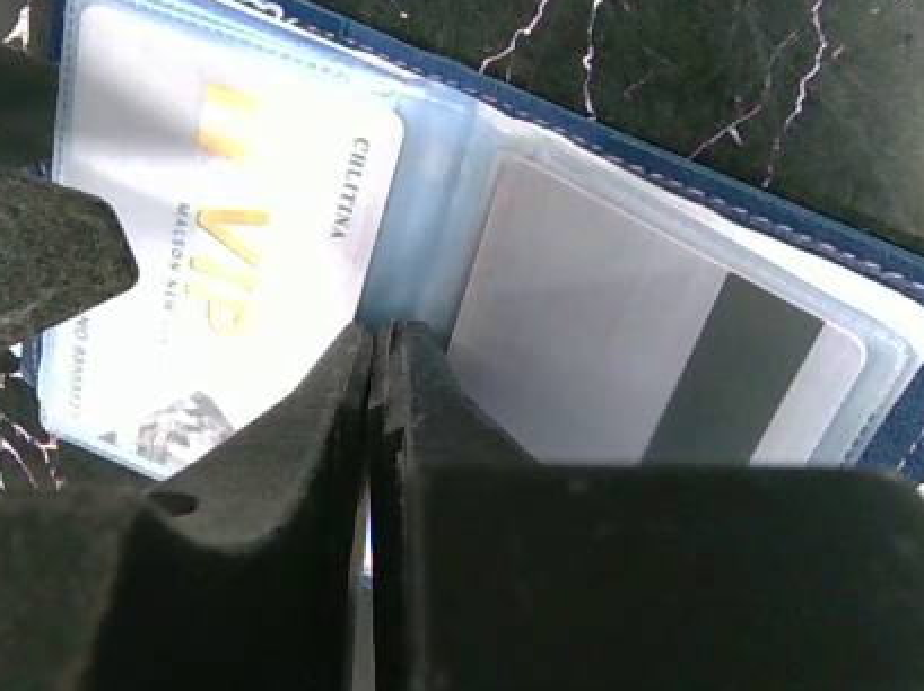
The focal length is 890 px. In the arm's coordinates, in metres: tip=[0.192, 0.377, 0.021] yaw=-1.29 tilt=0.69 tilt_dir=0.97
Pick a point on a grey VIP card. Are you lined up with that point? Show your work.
Grey VIP card: pixel (613, 346)
Going straight down, the gripper lands at: (394, 322)
Error right in the image: about 0.039 m
Error up in the image: about 0.008 m (measured in the arm's xy plane; from this camera angle, the point appears below the landing spot)
Image right, in the arm's axes = (cos(yaw), sin(yaw)) = (cos(-1.29), sin(-1.29)) = (0.277, -0.961)
Image up, in the arm's axes = (-sin(yaw), cos(yaw)) = (0.961, 0.277)
Move = error right * image right + error up * image up = 0.039 * (0.277, -0.961) + 0.008 * (0.961, 0.277) = (0.018, -0.035) m
Target = tip + move = (0.192, 0.377) + (0.018, -0.035) = (0.210, 0.342) m
Distance to move = sqrt(0.018^2 + (-0.035)^2) = 0.039 m
Lined up (within 0.02 m)? 0.039 >= 0.02, so no
